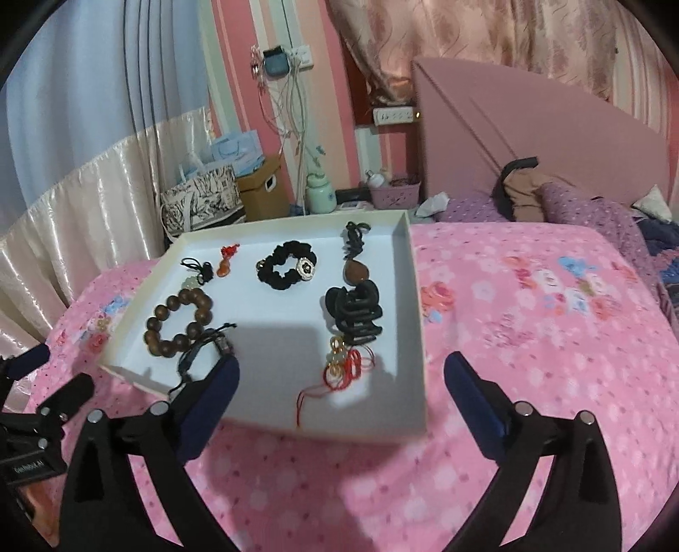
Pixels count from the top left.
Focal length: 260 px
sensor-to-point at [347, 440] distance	6 inches
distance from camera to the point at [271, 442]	6 inches
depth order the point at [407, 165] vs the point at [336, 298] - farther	The point at [407, 165]
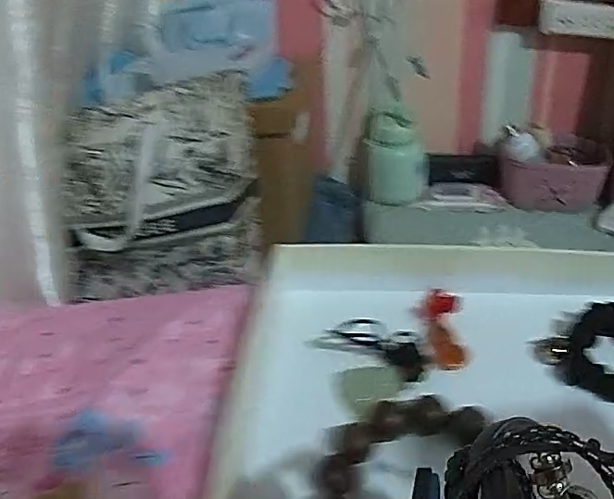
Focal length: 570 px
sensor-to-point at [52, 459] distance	10 inches
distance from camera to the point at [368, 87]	40 inches
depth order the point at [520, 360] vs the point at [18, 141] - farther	The point at [18, 141]
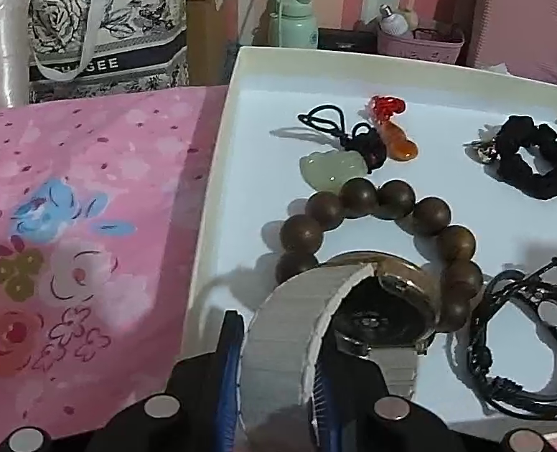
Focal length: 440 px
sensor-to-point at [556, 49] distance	33 inches
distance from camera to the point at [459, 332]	7 inches
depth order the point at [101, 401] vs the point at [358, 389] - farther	The point at [101, 401]
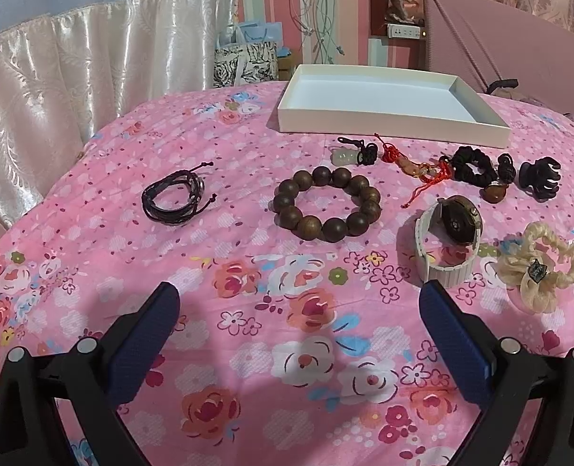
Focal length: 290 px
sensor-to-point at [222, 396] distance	6 inches
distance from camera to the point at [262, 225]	10 inches
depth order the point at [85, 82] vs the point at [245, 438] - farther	The point at [85, 82]
